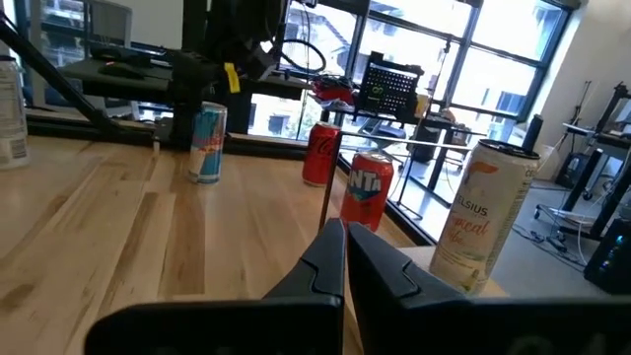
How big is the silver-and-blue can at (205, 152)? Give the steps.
Actual size ≈ 14.1 cm
Opposite edges: (202, 184), (212, 102)
Apparent size = √((212 - 202)² + (184 - 102)²) = 83 px
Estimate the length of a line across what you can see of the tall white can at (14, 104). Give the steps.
Actual size ≈ 15.3 cm
Opposite edges: (14, 58), (14, 167)
Apparent size = 167 - 58 = 109 px
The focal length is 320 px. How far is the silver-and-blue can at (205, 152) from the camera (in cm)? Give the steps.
Depth = focal length × actual size / apparent size = 320 × 14.1 / 83 = 54.4 cm
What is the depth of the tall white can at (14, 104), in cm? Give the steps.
Depth = focal length × actual size / apparent size = 320 × 15.3 / 109 = 44.9 cm
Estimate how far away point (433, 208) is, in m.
3.12
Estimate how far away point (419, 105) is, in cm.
278.5
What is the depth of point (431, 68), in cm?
414.8
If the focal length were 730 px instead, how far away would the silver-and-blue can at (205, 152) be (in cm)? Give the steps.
Depth = focal length × actual size / apparent size = 730 × 14.1 / 83 = 124.0 cm
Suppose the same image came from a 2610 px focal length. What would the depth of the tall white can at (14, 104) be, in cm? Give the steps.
Depth = focal length × actual size / apparent size = 2610 × 15.3 / 109 = 366.4 cm
